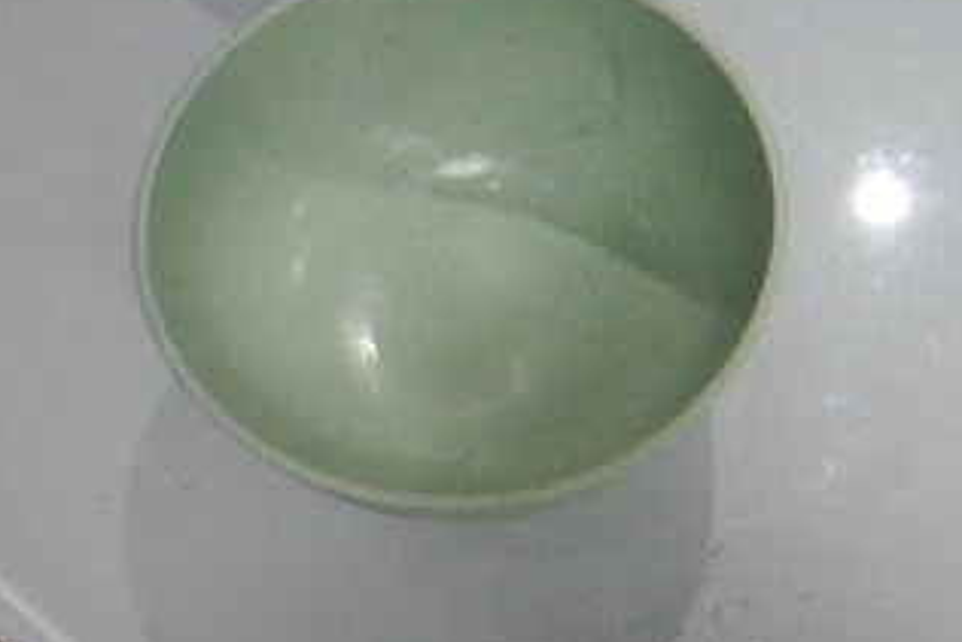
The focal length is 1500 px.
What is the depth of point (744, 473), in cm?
35.3
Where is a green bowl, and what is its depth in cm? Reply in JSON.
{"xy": [455, 229], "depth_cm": 35.8}
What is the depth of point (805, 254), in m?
0.376
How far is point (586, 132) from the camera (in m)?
0.355
